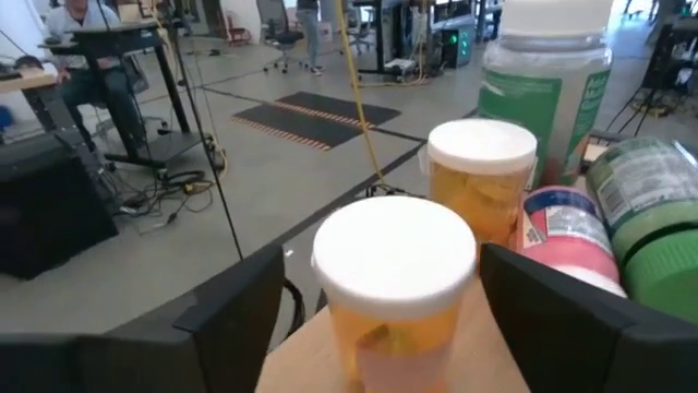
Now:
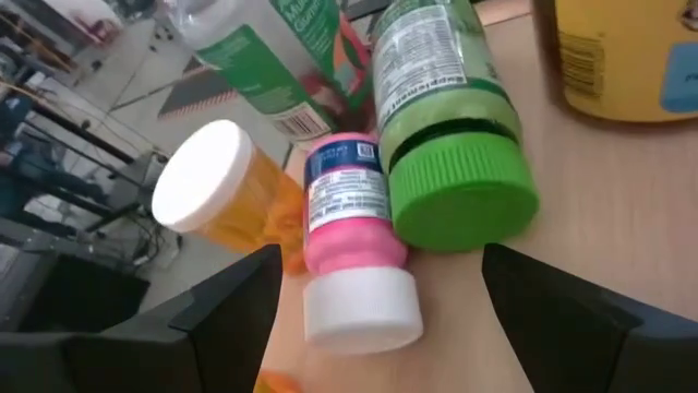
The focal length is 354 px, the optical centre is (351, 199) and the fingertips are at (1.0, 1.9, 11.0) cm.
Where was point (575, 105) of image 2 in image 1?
out of view
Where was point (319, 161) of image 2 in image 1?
[559, 197]
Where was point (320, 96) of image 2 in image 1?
[551, 161]
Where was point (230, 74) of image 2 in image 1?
[504, 103]
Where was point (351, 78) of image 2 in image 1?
[577, 166]
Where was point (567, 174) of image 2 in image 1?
out of view
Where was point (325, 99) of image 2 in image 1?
[551, 166]
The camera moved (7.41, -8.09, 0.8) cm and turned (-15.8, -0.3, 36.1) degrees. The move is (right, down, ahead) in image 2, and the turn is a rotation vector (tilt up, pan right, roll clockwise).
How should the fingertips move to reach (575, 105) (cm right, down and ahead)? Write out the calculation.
Same point in image 1: out of view, so can't triangulate
Depth by eye ≈ 12.2 cm
Right of the camera = (x − centre x) × depth / focal length = (575 − 351) × 12.2 / 354 = 7.7 cm
Down from the camera = (y − centre y) × depth / focal length = (105 − 199) × 12.2 / 354 = -3.2 cm
Offset = (right, down, depth) − fingertips = (7.7, -3.2, 12.2) − (1.0, 1.9, 11.0) = (6.7, -5.1, 1.2) cm
If I closed now, would that point be between the fingertips? no
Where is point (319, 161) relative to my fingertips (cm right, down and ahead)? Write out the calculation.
Same point in image 1: (559, 197)
Lens distortion: small
Corrected for the turn = (559, 197) rotated by (15.8, 0.3, -36.1) degrees = (504, -35)
Shift in y = -35 − 161 = -196 px
Pixels from centre = -35 − 199 = -234 px
Depth = (focal length × move down − pixels from centre × move ahead) / shift = (354 × (-8.09) − (-234) × 0.8) / (-196) = (-2863.86 − (-187.2)) / (-196) = -2676.66 / (-196) = 13.7 cm
Right of the camera = (x − centre x) × depth / focal length = (319 − 351) × 13.7 / 354 = -1.2 cm
Down from the camera = (y − centre y) × depth / focal length = (161 − 199) × 13.7 / 354 = -1.5 cm
Offset = (right, down, depth) − fingertips = (-1.2, -1.5, 13.7) − (1.0, 1.9, 11.0) = (-2.2, -3.4, 2.7) cm
If I closed now, would that point be between the fingertips? no
